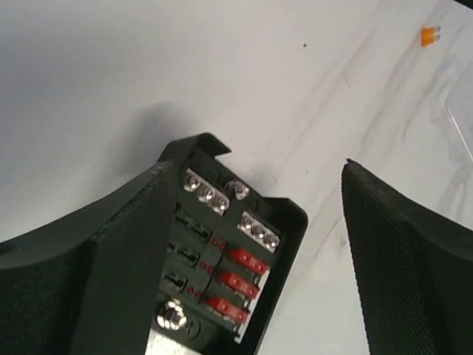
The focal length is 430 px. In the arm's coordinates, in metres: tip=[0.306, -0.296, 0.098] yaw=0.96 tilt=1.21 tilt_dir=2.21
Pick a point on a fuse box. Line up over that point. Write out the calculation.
Fuse box: pixel (227, 274)
Going straight down, the gripper lands at: (135, 181)
Offset right in the picture ≈ 0.035 m
Offset up in the picture ≈ -0.044 m
Picture right, in the arm's axes = (cos(yaw), sin(yaw)) = (cos(0.96), sin(0.96)) = (0.574, 0.819)
Picture up, in the arm's axes = (-sin(yaw), cos(yaw)) = (-0.819, 0.574)
Move = offset right × picture right + offset up × picture up = 0.035 × (0.574, 0.819) + (-0.044) × (-0.819, 0.574) = (0.056, 0.003) m
Target = tip + move = (0.306, -0.296) + (0.056, 0.003) = (0.362, -0.293) m
Distance to move = √(0.056² + 0.003²) = 0.056 m
Lined up before the move (within 0.02 m)? 0.056 ≥ 0.02, so no
